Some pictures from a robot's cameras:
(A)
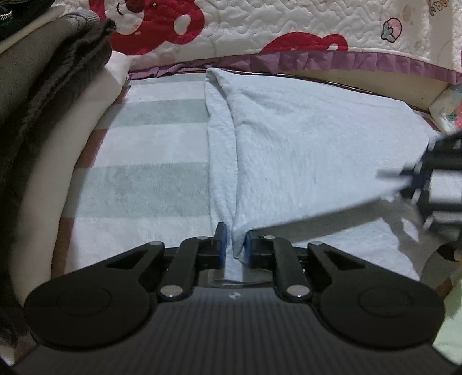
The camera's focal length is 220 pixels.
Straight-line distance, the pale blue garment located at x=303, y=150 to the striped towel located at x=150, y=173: 160mm.
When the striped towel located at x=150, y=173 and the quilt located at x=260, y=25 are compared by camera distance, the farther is the quilt.
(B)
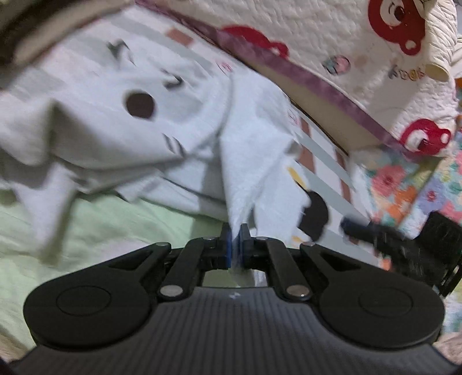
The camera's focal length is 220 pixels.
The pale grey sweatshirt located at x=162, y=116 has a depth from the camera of 258mm.
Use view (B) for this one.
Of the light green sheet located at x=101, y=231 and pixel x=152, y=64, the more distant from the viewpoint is pixel x=152, y=64.
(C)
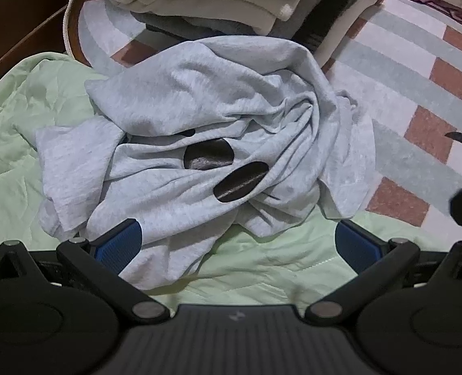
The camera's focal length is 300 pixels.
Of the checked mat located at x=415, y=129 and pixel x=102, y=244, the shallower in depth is pixel x=102, y=244.
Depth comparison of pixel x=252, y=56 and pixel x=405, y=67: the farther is pixel x=405, y=67.
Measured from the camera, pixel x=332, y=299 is 69mm away.
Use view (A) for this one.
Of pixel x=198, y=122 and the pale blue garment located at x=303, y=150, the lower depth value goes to the pale blue garment located at x=303, y=150.
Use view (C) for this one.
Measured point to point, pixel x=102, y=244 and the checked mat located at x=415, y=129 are 373mm apart.
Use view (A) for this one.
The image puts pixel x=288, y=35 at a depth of 334mm.
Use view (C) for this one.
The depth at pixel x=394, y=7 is 431mm.
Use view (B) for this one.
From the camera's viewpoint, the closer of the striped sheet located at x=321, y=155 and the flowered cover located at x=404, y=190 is the striped sheet.
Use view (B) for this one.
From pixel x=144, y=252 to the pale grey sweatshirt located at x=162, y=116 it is 214mm.
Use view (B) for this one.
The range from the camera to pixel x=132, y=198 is 211mm.
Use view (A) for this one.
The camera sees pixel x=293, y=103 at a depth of 285mm.
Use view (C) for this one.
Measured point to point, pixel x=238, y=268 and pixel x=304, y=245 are 62mm apart.
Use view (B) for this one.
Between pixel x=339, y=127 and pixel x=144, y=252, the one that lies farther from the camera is pixel x=339, y=127.
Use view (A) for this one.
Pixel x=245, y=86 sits 291mm from the camera.
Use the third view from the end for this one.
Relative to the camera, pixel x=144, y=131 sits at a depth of 241mm.
